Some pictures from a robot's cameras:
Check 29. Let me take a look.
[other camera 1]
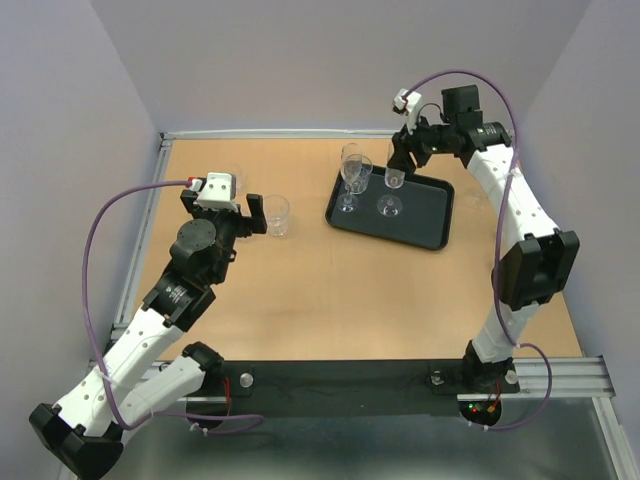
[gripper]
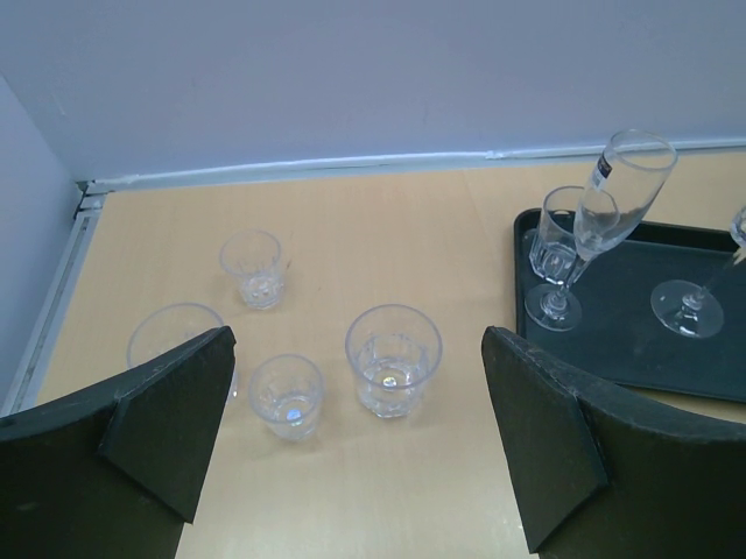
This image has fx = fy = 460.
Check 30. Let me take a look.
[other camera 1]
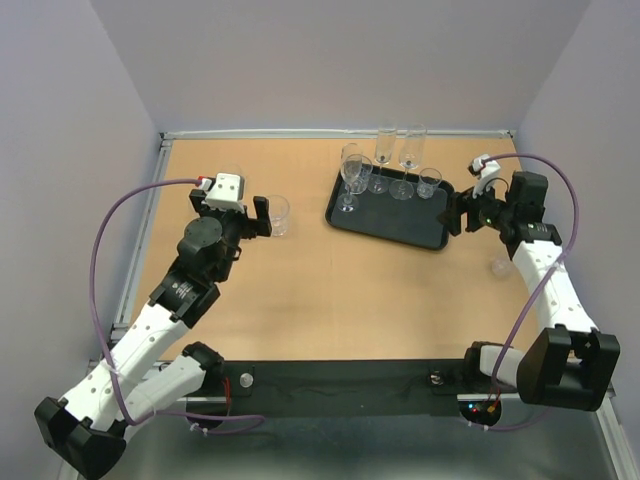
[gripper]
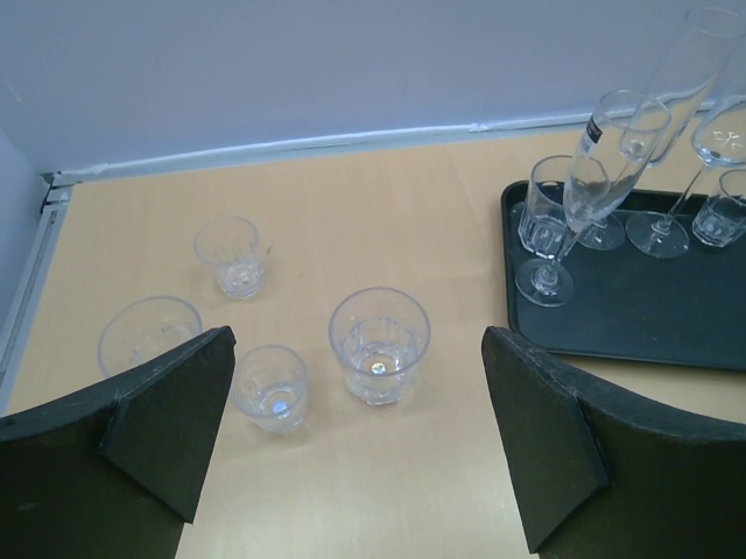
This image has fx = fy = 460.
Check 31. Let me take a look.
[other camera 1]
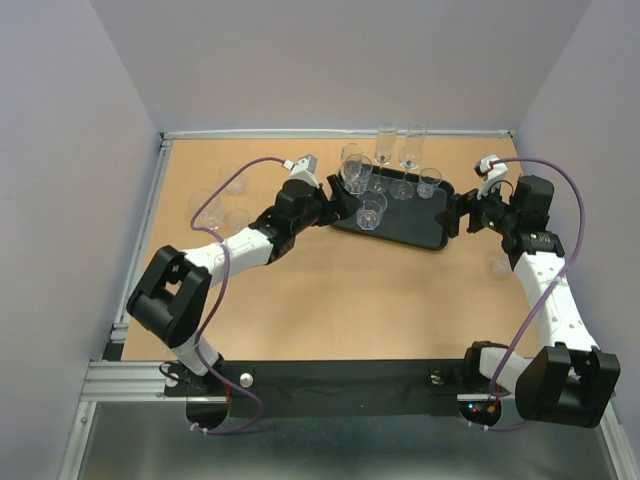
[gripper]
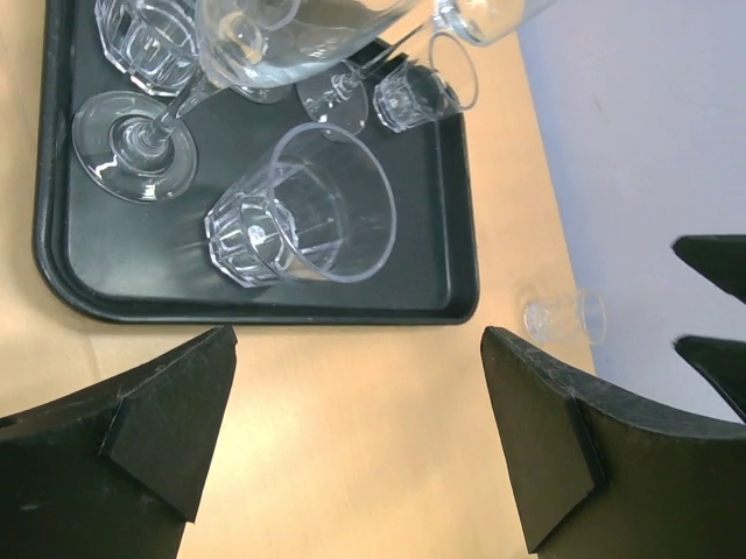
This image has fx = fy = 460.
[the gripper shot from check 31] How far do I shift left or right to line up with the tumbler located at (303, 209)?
Left 4.0 cm.

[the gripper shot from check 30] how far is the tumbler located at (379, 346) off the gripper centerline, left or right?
Right 1.0 cm.

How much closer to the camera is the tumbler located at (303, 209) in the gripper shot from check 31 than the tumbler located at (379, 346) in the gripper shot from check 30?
17.1 cm.

